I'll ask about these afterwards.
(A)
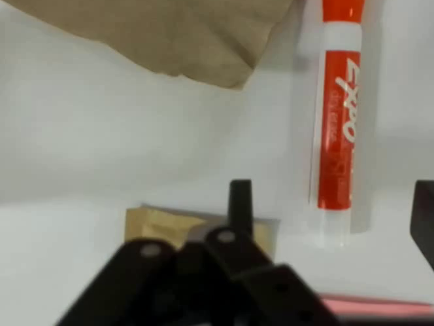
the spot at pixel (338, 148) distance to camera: 19.2 cm
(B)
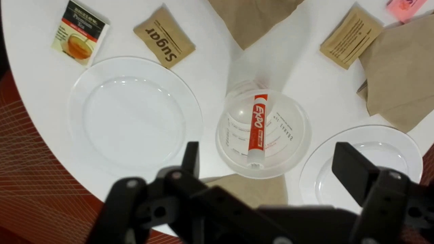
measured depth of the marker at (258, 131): 27.2 cm
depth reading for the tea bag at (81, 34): 29.8 cm
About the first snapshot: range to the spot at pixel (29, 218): 21.6 cm
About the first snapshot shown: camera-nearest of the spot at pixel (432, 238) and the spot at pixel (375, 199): the spot at pixel (432, 238)
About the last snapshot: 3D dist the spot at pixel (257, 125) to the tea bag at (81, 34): 23.5 cm
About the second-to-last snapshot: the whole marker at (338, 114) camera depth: 18.9 cm
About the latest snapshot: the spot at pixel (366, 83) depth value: 33.1 cm
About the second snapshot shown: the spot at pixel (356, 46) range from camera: 30.7 cm
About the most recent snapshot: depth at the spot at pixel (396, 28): 30.1 cm
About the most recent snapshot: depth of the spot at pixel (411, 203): 11.1 cm
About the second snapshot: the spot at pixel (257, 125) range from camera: 27.7 cm
